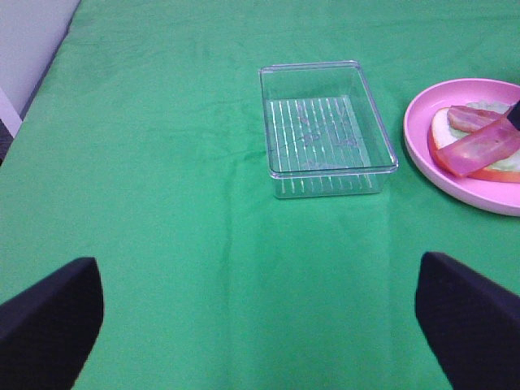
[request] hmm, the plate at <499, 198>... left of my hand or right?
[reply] right
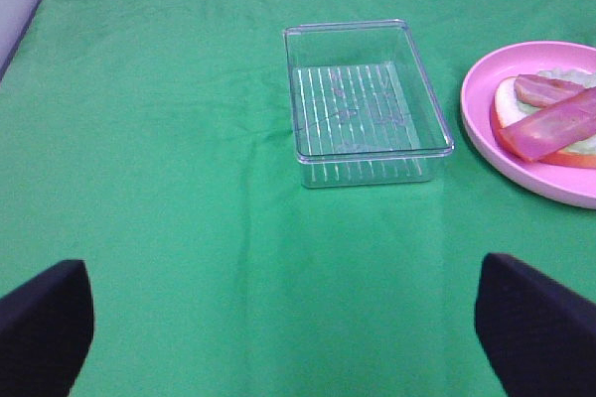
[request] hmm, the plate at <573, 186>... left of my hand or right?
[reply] right
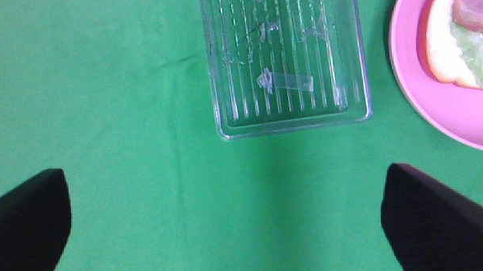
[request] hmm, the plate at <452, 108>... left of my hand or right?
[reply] right
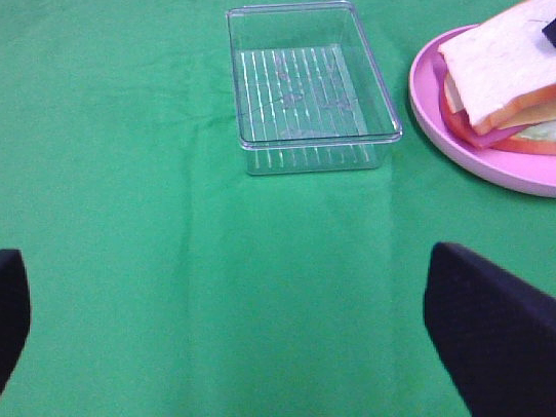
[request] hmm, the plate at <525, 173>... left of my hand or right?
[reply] right
